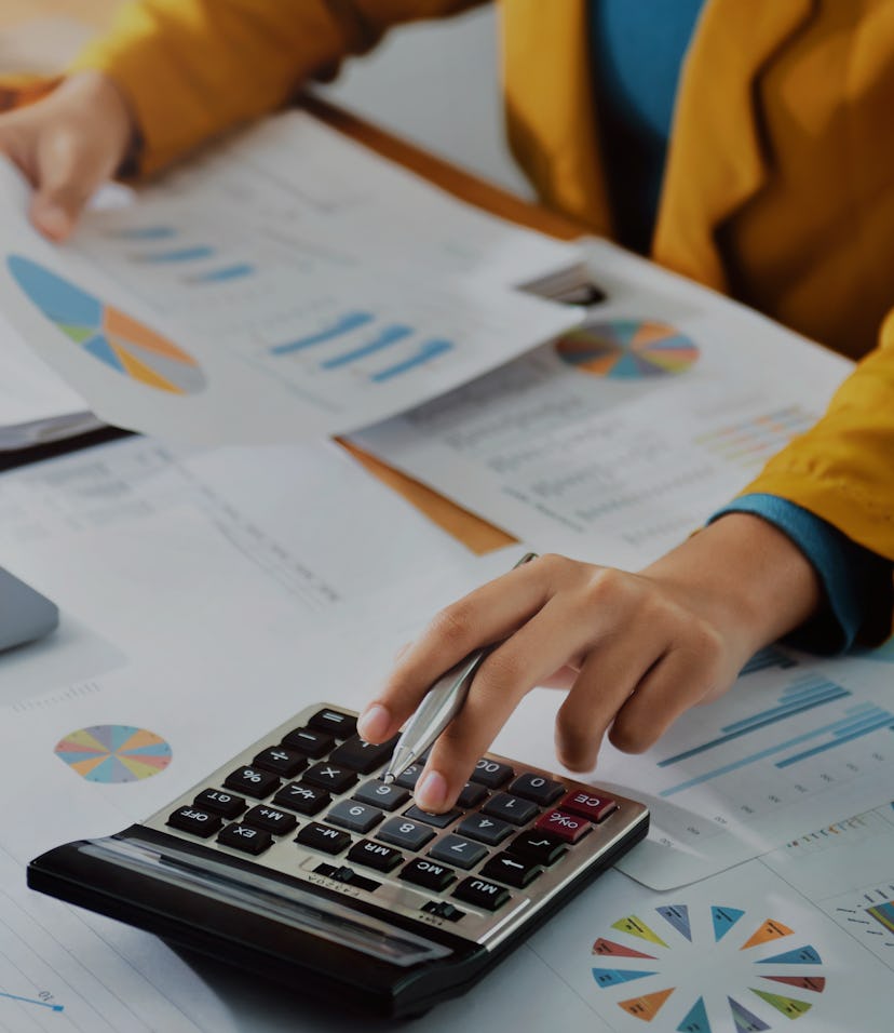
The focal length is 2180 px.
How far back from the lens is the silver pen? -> 68.8 cm
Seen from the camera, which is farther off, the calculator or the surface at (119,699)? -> the surface at (119,699)
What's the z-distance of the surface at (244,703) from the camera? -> 76.1 cm
